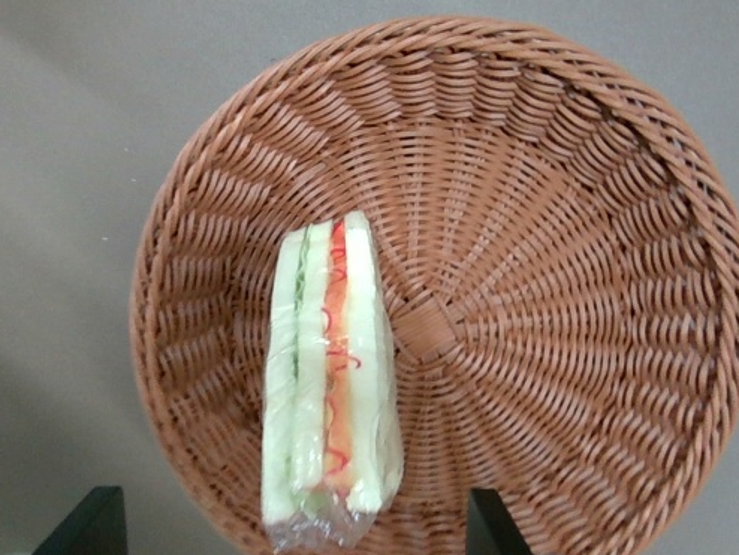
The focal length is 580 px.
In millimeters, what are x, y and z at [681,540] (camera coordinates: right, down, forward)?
(182, 154, 337)

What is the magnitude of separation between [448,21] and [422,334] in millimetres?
152

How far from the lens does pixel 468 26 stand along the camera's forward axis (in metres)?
0.257

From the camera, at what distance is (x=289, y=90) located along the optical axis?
0.265 metres

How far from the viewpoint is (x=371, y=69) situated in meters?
0.271

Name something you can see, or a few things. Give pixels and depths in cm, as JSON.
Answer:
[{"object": "sandwich", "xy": [331, 380], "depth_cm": 23.9}, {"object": "basket", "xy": [564, 244], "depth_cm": 30.5}]

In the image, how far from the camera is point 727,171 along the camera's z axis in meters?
0.313

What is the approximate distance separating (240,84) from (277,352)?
0.513 ft

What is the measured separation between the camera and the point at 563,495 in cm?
31.1

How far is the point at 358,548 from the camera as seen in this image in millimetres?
311

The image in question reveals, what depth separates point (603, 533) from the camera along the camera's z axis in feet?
0.945

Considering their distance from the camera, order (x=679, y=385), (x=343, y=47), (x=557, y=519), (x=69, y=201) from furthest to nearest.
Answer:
(x=69, y=201) → (x=557, y=519) → (x=679, y=385) → (x=343, y=47)

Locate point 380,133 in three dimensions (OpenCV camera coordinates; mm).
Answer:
(5, -74, 308)

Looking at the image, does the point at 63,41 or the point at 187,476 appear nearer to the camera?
the point at 187,476

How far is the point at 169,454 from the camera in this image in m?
0.292

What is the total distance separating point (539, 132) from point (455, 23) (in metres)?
0.071

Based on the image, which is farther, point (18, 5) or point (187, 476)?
point (18, 5)
